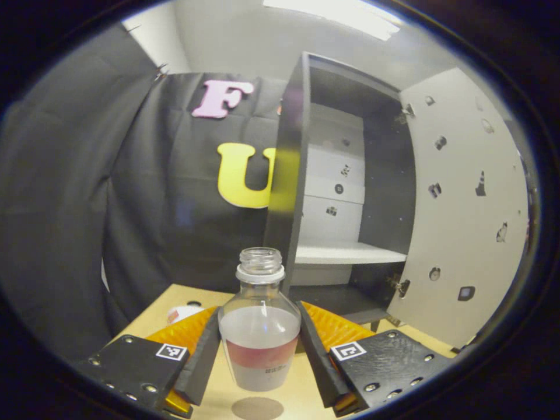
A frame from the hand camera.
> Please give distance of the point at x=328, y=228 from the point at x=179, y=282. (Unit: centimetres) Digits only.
73.1
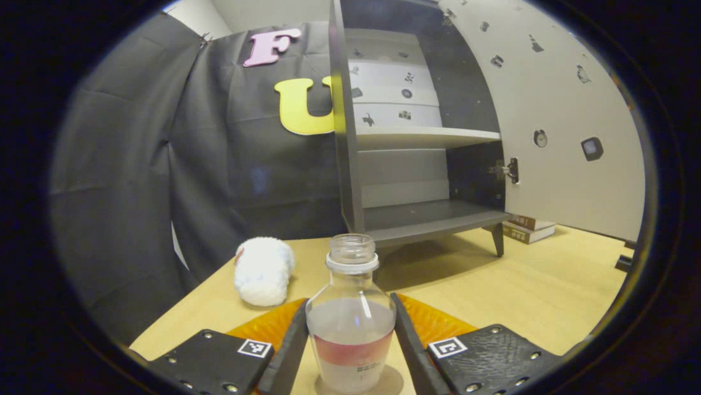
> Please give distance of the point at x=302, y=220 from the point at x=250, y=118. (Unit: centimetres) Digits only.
54.5
